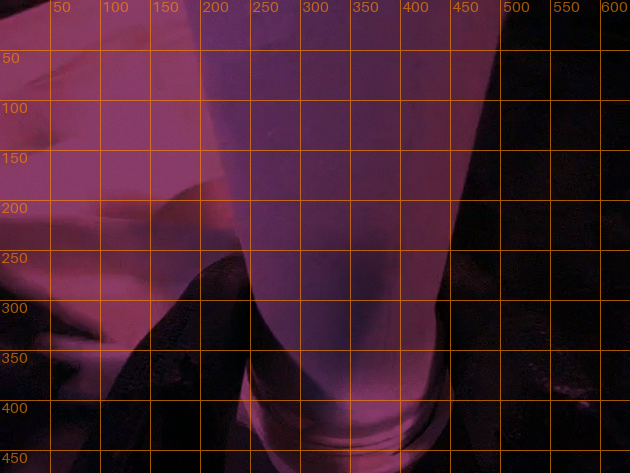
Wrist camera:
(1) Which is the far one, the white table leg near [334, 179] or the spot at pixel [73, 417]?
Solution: the spot at pixel [73, 417]
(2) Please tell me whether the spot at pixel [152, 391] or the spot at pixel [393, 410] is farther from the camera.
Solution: the spot at pixel [393, 410]
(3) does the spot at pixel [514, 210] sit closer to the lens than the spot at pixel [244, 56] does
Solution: no
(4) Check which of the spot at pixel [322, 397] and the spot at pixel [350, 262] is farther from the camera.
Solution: the spot at pixel [322, 397]
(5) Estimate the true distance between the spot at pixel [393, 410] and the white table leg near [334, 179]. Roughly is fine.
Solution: 6 cm
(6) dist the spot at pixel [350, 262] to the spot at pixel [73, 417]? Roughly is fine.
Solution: 15 cm
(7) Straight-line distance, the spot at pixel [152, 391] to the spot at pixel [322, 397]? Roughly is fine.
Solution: 3 cm
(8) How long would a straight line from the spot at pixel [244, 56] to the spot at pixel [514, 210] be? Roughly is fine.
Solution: 25 cm
